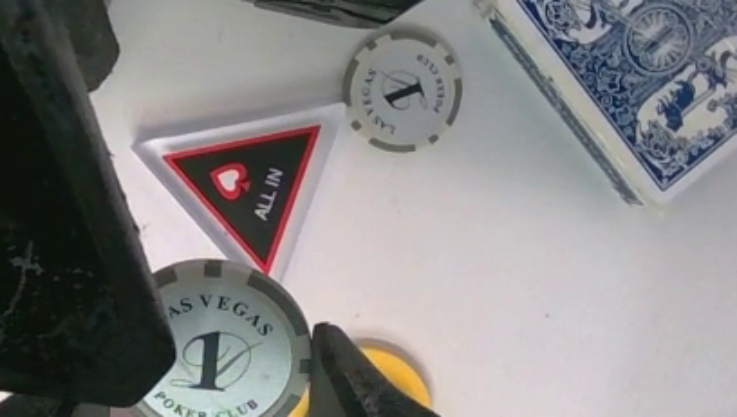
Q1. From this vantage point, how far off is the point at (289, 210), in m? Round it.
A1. 0.26 m from the camera.

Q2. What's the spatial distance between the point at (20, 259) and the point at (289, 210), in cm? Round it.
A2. 18 cm or so.

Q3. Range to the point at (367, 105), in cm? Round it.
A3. The depth is 27 cm.

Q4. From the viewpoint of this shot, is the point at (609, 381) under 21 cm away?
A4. no

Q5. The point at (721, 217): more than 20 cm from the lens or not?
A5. yes

